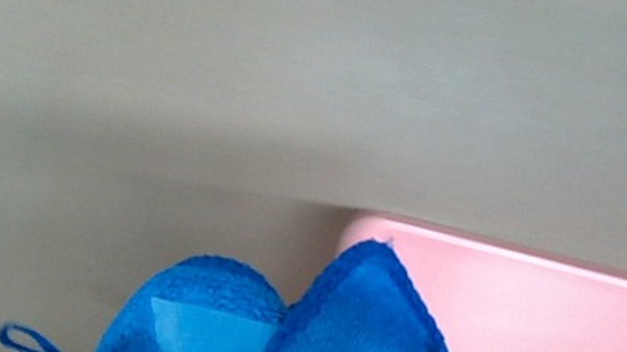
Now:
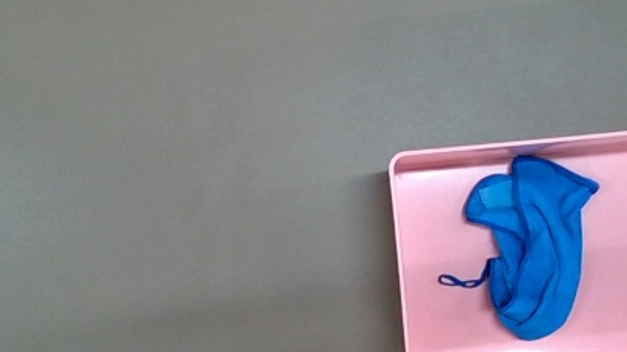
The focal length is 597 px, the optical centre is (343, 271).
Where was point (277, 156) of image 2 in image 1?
[186, 122]
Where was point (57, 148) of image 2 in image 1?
out of view
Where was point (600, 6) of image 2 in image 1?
out of view
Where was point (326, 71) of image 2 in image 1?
[311, 14]
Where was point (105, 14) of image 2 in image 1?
out of view
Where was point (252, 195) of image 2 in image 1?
[126, 172]
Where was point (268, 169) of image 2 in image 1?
[164, 139]
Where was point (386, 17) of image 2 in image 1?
out of view
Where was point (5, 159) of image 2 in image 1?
out of view
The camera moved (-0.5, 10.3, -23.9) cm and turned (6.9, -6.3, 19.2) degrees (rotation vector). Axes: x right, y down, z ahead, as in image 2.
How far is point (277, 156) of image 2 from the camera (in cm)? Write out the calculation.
Same point in image 1: (186, 122)
Lens distortion: small
Corrected for the turn = (186, 122) rotated by (-6.9, 6.3, -19.2) degrees = (229, 244)
Shift in y = 244 - 156 = 88 px
Pixels from centre = 244 - 271 = -27 px
Depth = (focal length × move down - pixels from centre × move ahead) / shift = (597 × 10.3 - (-27) × (-23.9)) / 88 = (6149.1 - 645.3) / 88 = 5503.8 / 88 = 62.5 cm
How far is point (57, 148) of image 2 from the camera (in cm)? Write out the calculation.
Same point in image 1: out of view, so can't triangulate
Depth ≈ 62.4 cm
